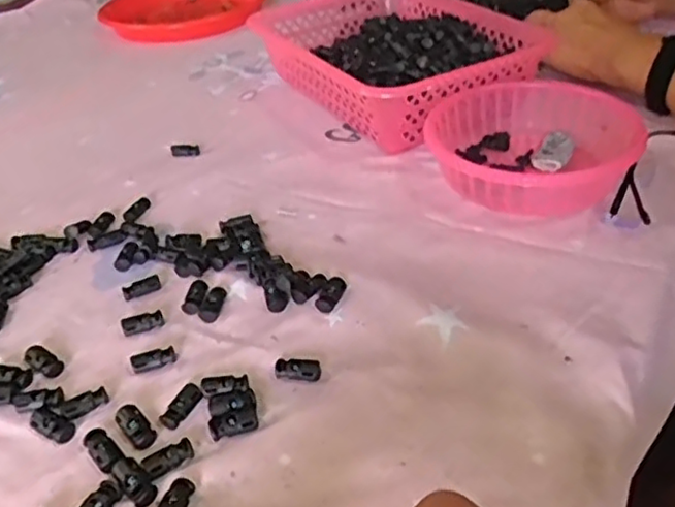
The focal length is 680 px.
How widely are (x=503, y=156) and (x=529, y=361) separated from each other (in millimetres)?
241

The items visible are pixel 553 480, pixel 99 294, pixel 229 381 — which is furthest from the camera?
pixel 99 294

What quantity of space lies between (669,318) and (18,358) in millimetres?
421

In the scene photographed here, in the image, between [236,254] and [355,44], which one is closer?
[236,254]

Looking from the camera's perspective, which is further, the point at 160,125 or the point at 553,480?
the point at 160,125

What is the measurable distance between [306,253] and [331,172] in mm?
124

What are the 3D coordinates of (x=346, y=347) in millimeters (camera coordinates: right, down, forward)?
(6, 59, 432)

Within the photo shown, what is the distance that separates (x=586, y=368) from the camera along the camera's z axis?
0.40 metres

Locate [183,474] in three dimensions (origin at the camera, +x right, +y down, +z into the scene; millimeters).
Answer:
(-81, 116, 362)

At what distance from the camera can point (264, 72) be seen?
2.642 ft

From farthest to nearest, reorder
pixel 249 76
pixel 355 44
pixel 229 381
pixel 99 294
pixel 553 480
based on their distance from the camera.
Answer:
pixel 249 76 > pixel 355 44 > pixel 99 294 > pixel 229 381 > pixel 553 480

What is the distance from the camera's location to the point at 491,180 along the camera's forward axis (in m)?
0.50

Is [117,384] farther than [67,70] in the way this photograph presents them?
No

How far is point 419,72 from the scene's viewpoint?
24.67 inches

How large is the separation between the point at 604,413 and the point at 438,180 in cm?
25.7

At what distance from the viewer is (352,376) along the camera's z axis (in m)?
0.41

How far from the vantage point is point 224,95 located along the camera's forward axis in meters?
0.77

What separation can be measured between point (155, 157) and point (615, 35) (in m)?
0.45

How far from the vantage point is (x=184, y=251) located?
519 mm

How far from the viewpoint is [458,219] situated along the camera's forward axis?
1.754ft

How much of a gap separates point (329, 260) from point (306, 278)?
28 mm

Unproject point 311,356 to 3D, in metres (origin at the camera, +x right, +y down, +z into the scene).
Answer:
(-0.016, 0.064, 0.426)

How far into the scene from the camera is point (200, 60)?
855 millimetres
